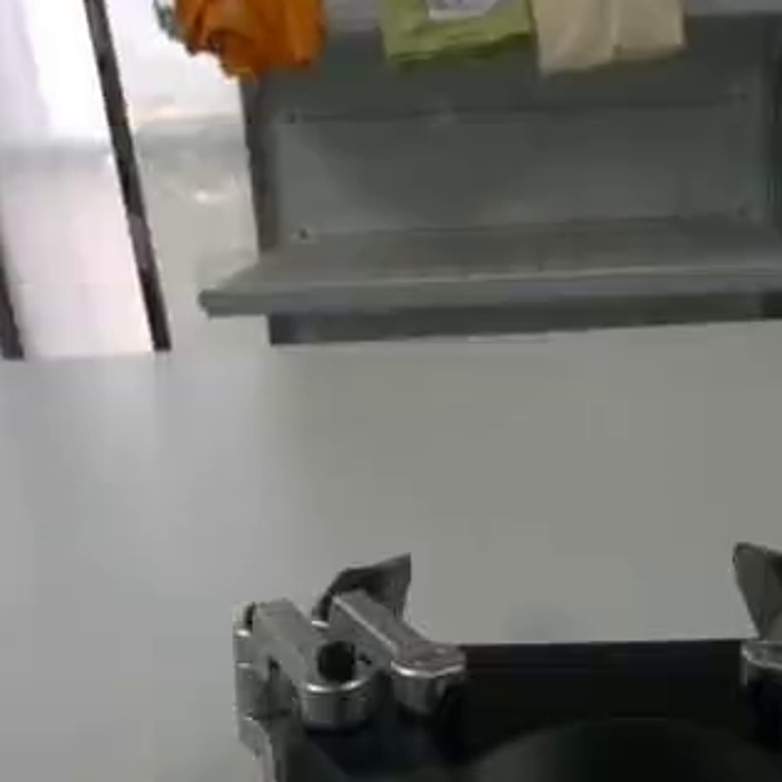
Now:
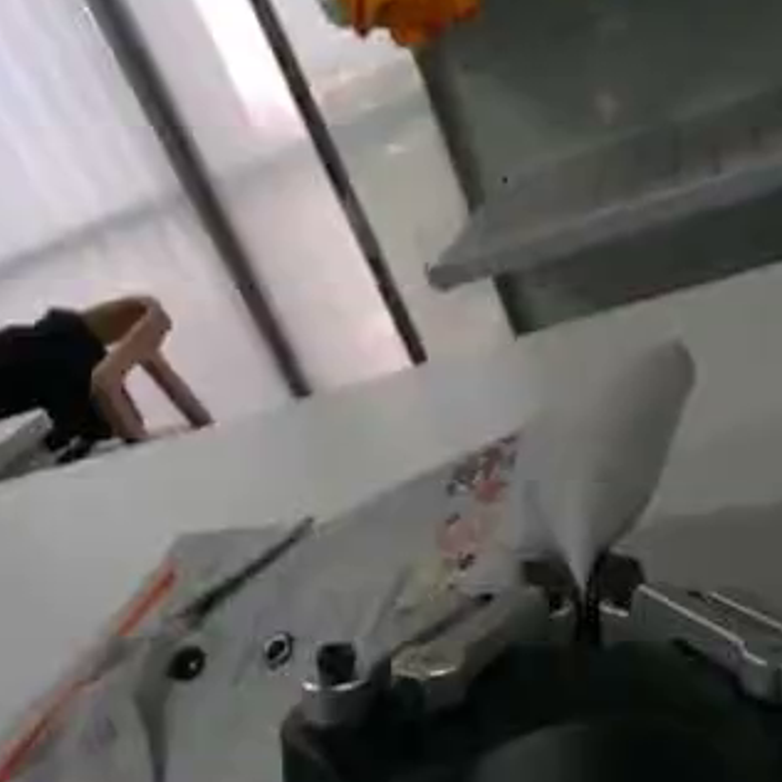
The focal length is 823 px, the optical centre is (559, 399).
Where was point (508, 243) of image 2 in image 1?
[291, 287]
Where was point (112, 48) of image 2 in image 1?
out of view
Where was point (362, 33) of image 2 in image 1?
[192, 51]
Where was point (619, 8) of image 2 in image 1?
[446, 111]
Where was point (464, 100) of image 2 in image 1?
[279, 147]
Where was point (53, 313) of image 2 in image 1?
out of view
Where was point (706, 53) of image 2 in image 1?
[514, 172]
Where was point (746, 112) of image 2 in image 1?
[537, 232]
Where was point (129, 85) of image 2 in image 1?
out of view
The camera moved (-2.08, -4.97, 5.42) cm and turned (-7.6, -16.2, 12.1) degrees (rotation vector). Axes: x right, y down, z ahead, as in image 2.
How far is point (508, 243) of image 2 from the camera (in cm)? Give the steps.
In image 1: (291, 287)
Lens distortion: small
Without the rotation = (291, 287) rotated by (7.6, 16.2, -12.1) degrees = (500, 216)
Parallax in y = 216 − 243 = -27 px
Pixels from centre = 216 − 399 = -183 px
Depth = (focal length × move down − pixels from centre × move ahead) / parallax = (823 × (-4.97) − (-183) × 5.42) / (-27) = (-4090.31 − (-991.86)) / (-27) = -3098.45 / (-27) = 114.8 cm
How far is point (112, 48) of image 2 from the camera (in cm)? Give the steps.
In image 1: out of view, so can't triangulate
Estimated depth ≈ 171.6 cm
